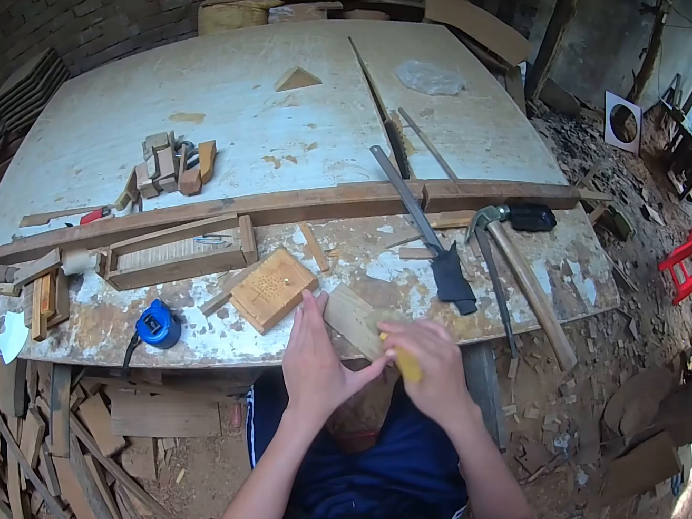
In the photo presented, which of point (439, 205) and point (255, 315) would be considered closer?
point (255, 315)

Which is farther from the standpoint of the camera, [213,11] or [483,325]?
[213,11]

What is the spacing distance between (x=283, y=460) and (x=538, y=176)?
751 millimetres

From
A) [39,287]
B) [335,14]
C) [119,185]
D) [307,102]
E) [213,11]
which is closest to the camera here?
[39,287]

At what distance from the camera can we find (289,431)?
0.378 metres

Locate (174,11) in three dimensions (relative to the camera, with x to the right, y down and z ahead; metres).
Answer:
(-0.970, -1.526, 1.314)

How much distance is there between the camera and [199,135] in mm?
646

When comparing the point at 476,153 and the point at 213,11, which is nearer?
the point at 476,153

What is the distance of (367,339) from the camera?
0.436 m

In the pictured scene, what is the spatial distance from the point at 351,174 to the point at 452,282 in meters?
0.271

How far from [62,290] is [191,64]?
0.838 meters

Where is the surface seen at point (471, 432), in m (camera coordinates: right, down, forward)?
(0.161, 0.210, 0.340)

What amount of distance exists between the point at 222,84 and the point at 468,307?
825mm

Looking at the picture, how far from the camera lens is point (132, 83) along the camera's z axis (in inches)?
31.79

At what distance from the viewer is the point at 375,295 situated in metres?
0.478

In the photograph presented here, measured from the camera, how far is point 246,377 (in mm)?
1129

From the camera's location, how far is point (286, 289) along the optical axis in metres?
0.434

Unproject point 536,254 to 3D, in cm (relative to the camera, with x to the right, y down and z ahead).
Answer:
(36.0, -1.4, 53.6)

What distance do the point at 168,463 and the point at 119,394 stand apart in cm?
32.5

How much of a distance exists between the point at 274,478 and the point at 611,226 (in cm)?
223.9

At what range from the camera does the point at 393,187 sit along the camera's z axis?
52.9cm

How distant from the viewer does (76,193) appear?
557mm

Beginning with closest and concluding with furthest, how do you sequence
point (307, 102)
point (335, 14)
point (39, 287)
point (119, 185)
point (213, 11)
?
1. point (39, 287)
2. point (119, 185)
3. point (307, 102)
4. point (213, 11)
5. point (335, 14)
